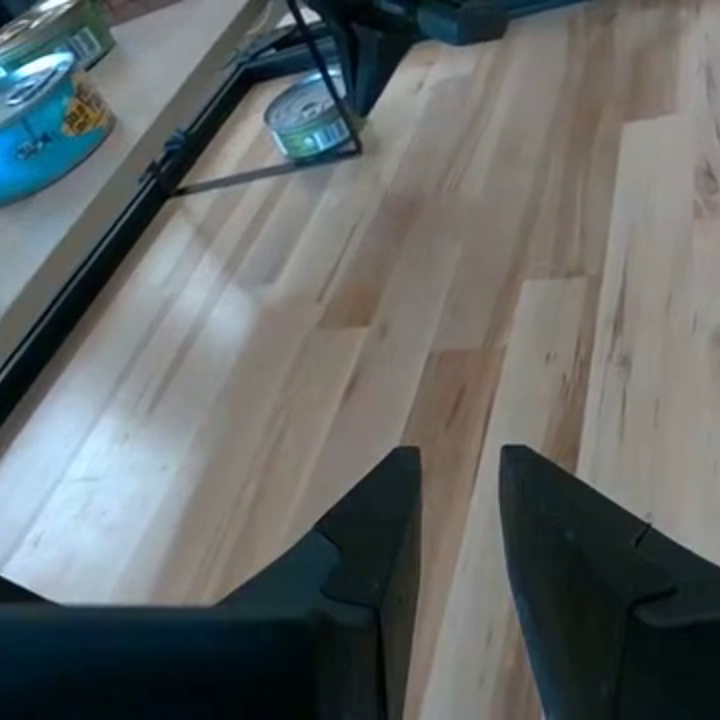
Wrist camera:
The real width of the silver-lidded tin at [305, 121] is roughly 6.1 cm.
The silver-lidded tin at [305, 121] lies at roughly 53.0 cm from the camera.
